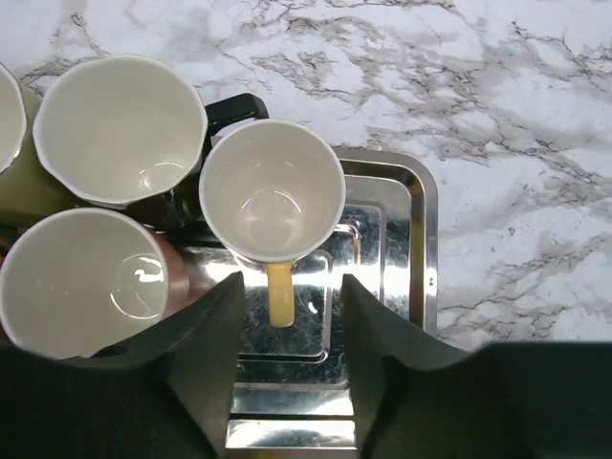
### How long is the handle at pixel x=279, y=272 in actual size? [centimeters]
3.7 cm

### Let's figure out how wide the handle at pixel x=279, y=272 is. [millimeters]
13 mm

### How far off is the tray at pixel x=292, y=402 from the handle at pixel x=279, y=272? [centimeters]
13.8 cm

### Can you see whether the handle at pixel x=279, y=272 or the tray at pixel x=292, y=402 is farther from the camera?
the tray

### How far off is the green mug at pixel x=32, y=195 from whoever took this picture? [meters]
0.203 m

